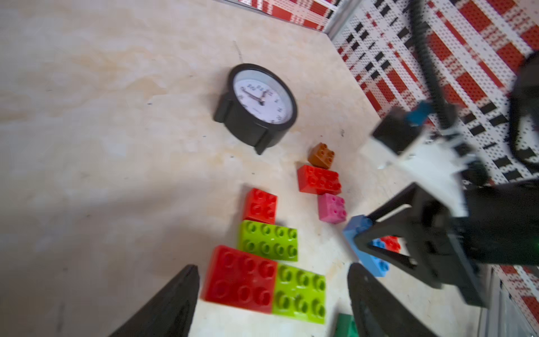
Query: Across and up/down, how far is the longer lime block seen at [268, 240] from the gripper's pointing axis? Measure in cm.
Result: 0.3 centimeters left, then 6.1 centimeters down
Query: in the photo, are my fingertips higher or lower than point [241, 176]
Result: lower
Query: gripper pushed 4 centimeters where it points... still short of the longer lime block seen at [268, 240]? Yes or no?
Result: yes
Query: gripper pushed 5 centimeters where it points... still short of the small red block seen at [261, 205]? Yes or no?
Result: yes
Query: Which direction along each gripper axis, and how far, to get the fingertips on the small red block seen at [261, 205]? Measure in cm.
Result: 1.1 centimeters left, then 3.9 centimeters down, then 10.2 centimeters forward
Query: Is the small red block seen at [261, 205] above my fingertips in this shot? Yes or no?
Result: yes
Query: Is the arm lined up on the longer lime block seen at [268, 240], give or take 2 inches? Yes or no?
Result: no
